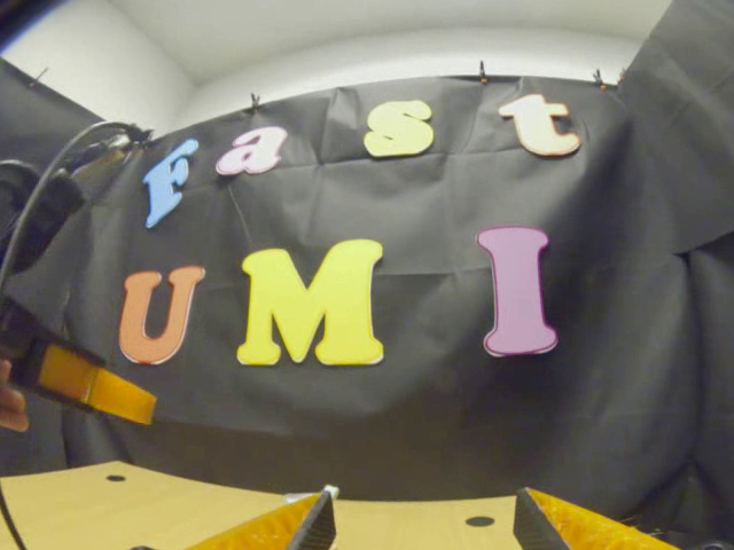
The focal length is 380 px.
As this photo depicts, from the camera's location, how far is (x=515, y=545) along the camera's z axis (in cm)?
38.2

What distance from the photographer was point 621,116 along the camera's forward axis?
2.681ft

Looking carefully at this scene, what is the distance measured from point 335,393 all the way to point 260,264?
1.384 ft

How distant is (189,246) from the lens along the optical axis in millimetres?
1041

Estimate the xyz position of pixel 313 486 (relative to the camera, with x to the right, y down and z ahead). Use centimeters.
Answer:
(-13.6, 51.1, 67.4)

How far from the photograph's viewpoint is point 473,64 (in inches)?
45.80

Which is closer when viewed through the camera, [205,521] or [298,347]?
[205,521]

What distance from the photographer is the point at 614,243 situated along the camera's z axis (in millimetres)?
698

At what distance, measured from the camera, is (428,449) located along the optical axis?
0.654 meters

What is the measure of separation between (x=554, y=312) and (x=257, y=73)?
7.162ft

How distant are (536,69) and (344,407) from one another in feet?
4.741

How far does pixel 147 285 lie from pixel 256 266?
0.435 meters

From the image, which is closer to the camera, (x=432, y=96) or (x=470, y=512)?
(x=470, y=512)

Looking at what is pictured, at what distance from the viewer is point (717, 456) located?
379 millimetres

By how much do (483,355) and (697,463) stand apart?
22.43 inches

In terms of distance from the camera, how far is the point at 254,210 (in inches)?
39.96

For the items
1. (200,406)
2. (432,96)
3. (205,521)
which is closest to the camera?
(205,521)

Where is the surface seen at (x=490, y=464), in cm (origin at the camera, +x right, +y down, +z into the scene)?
(24.0, 43.0, 61.6)

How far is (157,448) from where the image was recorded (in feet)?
2.535

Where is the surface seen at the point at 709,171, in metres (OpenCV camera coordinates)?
(0.705, -0.307, 0.503)

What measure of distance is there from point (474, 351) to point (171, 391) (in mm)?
769

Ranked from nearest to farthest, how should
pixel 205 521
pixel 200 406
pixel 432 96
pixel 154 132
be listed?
pixel 205 521 < pixel 200 406 < pixel 432 96 < pixel 154 132

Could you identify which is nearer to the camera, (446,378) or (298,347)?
(446,378)
